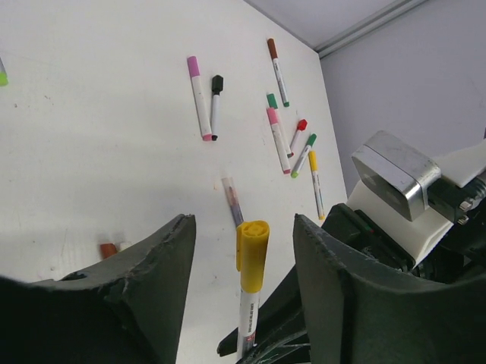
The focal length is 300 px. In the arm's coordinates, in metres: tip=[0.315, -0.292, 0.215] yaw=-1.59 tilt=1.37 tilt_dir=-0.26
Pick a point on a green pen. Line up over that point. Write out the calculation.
Green pen: pixel (298, 167)
Going straight down, the gripper lands at: (87, 256)
Error right in the picture ≈ 0.334 m
Error up in the picture ≈ 0.200 m
Picture right, in the arm's axes = (cos(yaw), sin(yaw)) = (cos(-1.59), sin(-1.59)) = (-0.019, -1.000)
Picture up, in the arm's axes = (-sin(yaw), cos(yaw)) = (1.000, -0.019)
Move = error right × picture right + error up × picture up = 0.334 × (-0.019, -1.000) + 0.200 × (1.000, -0.019) = (0.194, -0.338) m
Goal = tip + move = (0.315, -0.292) + (0.194, -0.338) = (0.509, -0.630) m
Distance to move = √(0.194² + (-0.338)²) = 0.390 m
Lined up to begin with (within 0.02 m)? 0.390 ≥ 0.02, so no
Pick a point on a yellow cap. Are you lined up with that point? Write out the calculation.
Yellow cap: pixel (252, 234)
Going straight down, the gripper lands at: (87, 256)
Error right in the picture ≈ -0.013 m, after correcting for the viewing angle (in raw pixels, the point is right of the landing spot)
Error up in the picture ≈ -0.012 m, after correcting for the viewing angle (in raw pixels, the point is above the landing spot)
Picture right, in the arm's axes = (cos(yaw), sin(yaw)) = (cos(-1.59), sin(-1.59)) = (-0.019, -1.000)
Picture up, in the arm's axes = (-sin(yaw), cos(yaw)) = (1.000, -0.019)
Move = error right × picture right + error up × picture up = -0.013 × (-0.019, -1.000) + (-0.012) × (1.000, -0.019) = (-0.012, 0.013) m
Goal = tip + move = (0.315, -0.292) + (-0.012, 0.013) = (0.303, -0.279) m
Distance to move = √((-0.012)² + 0.013²) = 0.018 m
Lined up (within 0.02 m)? 0.018 < 0.02, so yes
